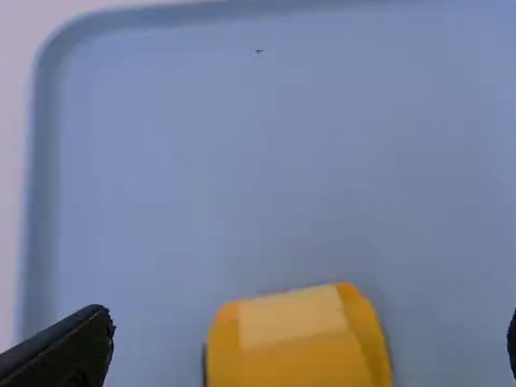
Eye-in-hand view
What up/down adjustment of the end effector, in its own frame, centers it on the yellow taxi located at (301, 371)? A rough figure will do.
Shift 4 cm down.

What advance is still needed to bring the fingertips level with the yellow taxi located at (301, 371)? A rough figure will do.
Roughly 2 cm ahead of the tips.

